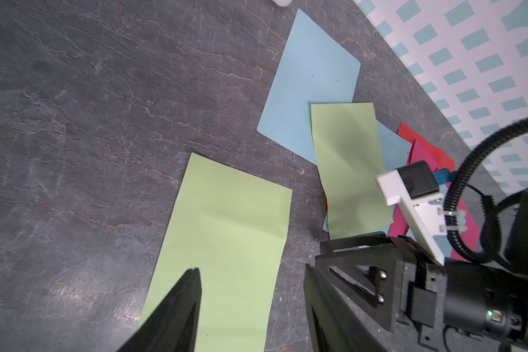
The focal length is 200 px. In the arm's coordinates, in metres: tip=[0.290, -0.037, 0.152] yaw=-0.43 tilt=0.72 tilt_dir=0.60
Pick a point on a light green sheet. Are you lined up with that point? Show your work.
Light green sheet: at (226, 236)
Where the gripper would land, going straight down: (198, 236)
Offset right in the picture ≈ 0.031 m
Offset up in the picture ≈ -0.003 m
Picture right, in the arm's axes = (cos(yaw), sin(yaw)) = (cos(-0.43), sin(-0.43)) = (0.909, -0.417)
Picture up, in the arm's axes = (-sin(yaw), cos(yaw)) = (0.417, 0.909)
Move = offset right · picture right + offset up · picture up = 0.031 · (0.909, -0.417) + (-0.003) · (0.417, 0.909) = (0.027, -0.016) m
New position = tip + move = (0.290, -0.037) + (0.027, -0.016) = (0.317, -0.053) m
Length of the move = √(0.027² + (-0.016)²) = 0.031 m
Lined up (within 0.02 m)? 0.031 ≥ 0.02, so no
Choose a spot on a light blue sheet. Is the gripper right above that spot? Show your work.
Light blue sheet: at (317, 71)
Where the gripper would land, going straight down: (198, 236)
Offset right in the picture ≈ 0.179 m
Offset up in the picture ≈ 0.227 m
Picture right, in the arm's axes = (cos(yaw), sin(yaw)) = (cos(-0.43), sin(-0.43)) = (0.909, -0.417)
Picture up, in the arm's axes = (-sin(yaw), cos(yaw)) = (0.417, 0.909)
Move = offset right · picture right + offset up · picture up = 0.179 · (0.909, -0.417) + 0.227 · (0.417, 0.909) = (0.257, 0.132) m
New position = tip + move = (0.290, -0.037) + (0.257, 0.132) = (0.547, 0.095) m
Length of the move = √(0.257² + 0.132²) = 0.289 m
Lined up (within 0.02 m)? 0.289 ≥ 0.02, so no
